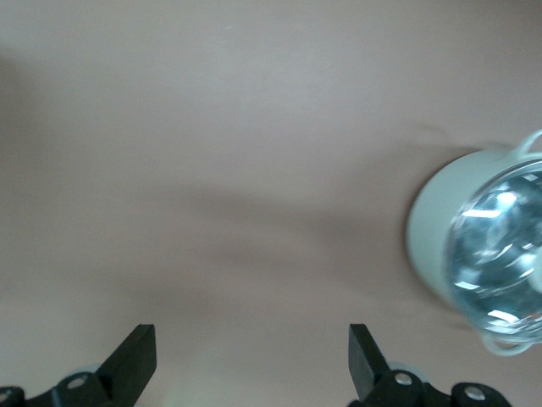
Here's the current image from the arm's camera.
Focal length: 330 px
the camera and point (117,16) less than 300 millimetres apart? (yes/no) no
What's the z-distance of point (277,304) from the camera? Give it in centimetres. 56.8 centimetres or so.
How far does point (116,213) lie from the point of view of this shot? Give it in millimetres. Roughly 530 millimetres from the viewpoint.
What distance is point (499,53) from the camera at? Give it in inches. About 18.8 inches.
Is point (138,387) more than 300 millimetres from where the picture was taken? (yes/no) no
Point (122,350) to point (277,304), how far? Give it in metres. Roughly 0.458 metres in a straight line.
